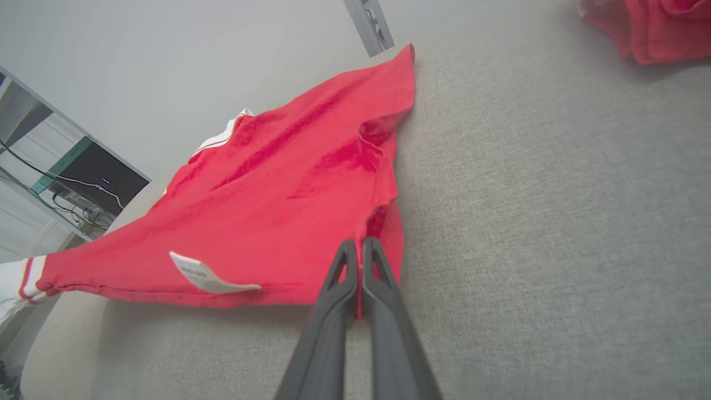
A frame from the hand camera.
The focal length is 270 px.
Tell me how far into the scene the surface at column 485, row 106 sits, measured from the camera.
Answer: about 0.225 meters
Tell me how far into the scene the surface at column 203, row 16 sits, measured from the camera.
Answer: about 0.644 meters
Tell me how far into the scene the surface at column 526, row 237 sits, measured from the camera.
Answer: about 0.150 meters
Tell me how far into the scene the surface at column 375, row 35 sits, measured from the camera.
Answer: about 0.653 meters
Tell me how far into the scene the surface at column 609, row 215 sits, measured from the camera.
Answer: about 0.137 meters
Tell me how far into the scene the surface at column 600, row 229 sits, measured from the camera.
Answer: about 0.135 meters
